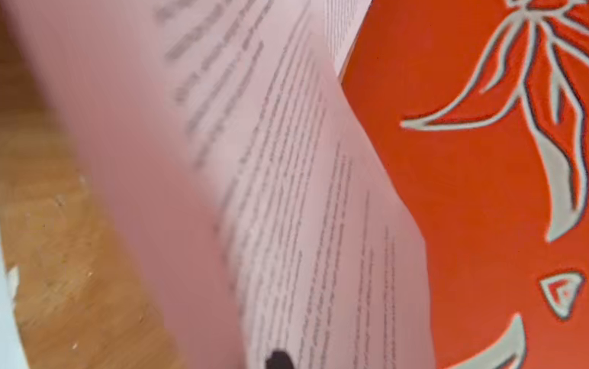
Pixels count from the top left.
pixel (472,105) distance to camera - 53 centimetres
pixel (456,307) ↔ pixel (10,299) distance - 50 centimetres
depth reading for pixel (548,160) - 53 centimetres
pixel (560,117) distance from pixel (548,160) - 4 centimetres
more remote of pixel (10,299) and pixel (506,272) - pixel (506,272)
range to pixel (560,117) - 52 centimetres
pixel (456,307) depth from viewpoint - 56 centimetres
